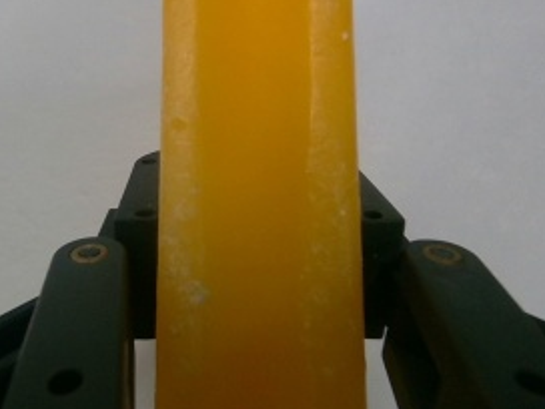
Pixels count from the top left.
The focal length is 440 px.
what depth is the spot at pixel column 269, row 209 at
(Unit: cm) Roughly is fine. 7
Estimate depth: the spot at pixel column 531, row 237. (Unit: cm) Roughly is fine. 16
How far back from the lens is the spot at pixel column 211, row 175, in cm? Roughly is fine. 7
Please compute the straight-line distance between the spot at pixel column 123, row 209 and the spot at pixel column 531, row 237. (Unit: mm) 145
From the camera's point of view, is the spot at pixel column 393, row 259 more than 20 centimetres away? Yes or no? no
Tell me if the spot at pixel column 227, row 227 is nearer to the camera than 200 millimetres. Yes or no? yes
